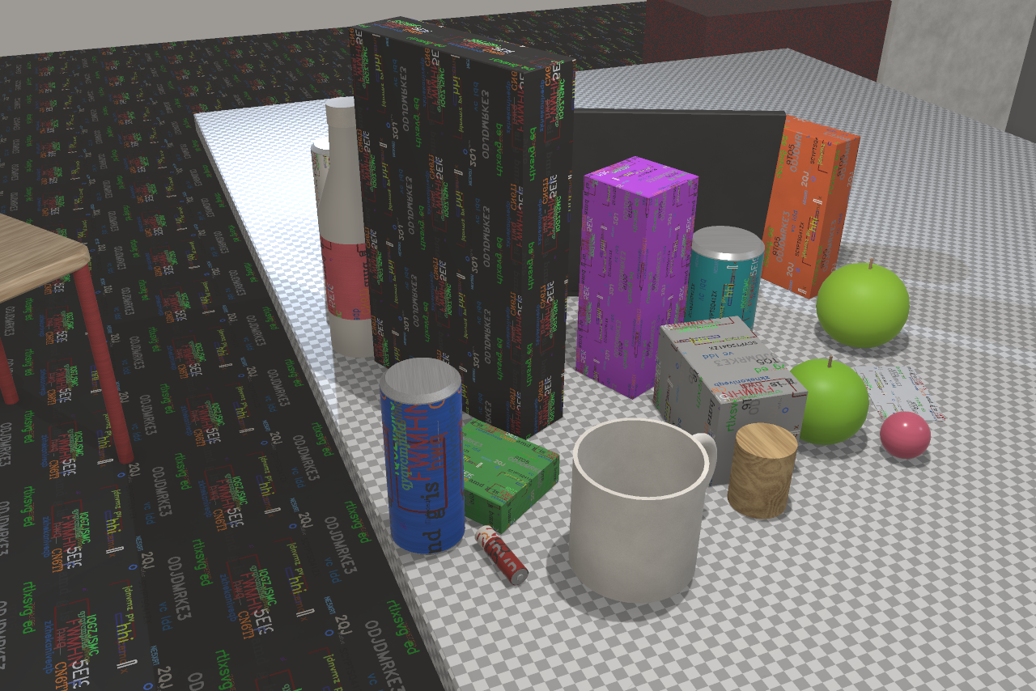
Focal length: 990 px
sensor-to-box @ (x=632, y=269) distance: 80.1 cm
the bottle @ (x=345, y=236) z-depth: 85.2 cm
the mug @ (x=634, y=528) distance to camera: 61.8 cm
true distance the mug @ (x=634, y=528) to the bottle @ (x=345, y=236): 38.4 cm
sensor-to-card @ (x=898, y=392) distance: 87.0 cm
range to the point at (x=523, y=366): 76.5 cm
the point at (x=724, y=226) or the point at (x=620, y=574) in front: the point at (x=620, y=574)
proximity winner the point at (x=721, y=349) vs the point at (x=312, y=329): the point at (x=721, y=349)
